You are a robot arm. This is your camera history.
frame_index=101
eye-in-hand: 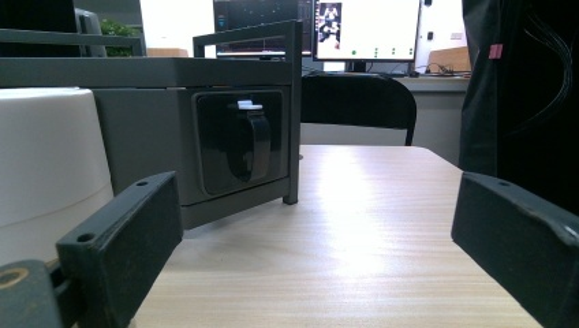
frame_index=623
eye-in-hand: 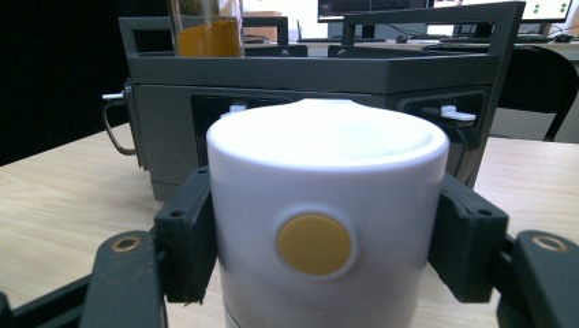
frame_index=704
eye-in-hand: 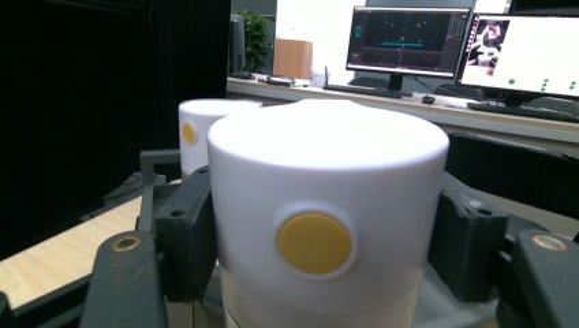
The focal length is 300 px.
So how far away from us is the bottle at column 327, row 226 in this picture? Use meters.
~0.060 m
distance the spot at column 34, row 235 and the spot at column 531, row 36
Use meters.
~2.371 m
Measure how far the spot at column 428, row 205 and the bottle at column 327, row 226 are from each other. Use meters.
~0.027 m
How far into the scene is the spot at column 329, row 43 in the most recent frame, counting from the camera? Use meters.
~3.610 m
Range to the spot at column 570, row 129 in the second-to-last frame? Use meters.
~1.290 m
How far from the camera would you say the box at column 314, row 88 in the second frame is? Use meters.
~0.195 m
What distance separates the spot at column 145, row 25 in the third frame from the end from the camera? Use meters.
~3.617 m
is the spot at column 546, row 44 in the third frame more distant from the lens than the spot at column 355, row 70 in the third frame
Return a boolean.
false
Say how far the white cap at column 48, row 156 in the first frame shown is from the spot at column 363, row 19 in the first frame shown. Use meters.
~1.868 m
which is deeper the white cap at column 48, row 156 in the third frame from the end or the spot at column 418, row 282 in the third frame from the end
the spot at column 418, row 282 in the third frame from the end
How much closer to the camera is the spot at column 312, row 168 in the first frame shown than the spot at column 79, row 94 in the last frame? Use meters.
0.859 m
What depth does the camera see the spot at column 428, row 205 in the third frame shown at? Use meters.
~0.069 m
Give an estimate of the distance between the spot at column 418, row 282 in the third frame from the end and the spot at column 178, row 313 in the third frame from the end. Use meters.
~0.141 m
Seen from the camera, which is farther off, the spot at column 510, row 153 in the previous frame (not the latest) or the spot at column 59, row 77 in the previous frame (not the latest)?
the spot at column 59, row 77 in the previous frame (not the latest)
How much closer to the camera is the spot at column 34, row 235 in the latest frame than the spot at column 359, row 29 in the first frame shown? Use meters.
0.496 m
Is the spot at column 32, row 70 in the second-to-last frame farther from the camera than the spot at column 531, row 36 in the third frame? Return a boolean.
false
